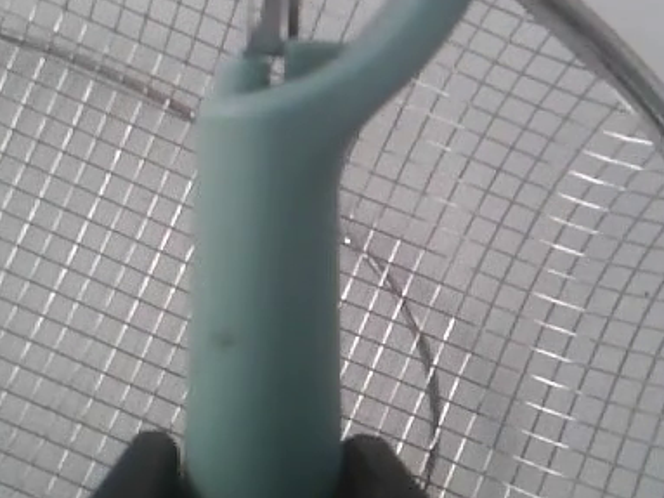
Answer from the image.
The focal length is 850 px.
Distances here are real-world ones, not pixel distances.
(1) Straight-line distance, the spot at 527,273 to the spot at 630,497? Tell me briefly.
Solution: Straight line: 6 cm.
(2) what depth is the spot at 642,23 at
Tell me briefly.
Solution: About 23 cm.
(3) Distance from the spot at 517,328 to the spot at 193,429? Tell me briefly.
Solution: Roughly 12 cm.
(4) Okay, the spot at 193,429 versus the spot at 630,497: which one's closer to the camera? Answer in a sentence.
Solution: The spot at 193,429 is closest.
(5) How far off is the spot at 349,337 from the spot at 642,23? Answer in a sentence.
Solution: The distance is about 11 cm.
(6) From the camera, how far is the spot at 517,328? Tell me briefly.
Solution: 21 cm, roughly.
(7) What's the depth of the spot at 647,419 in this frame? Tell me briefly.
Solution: About 21 cm.
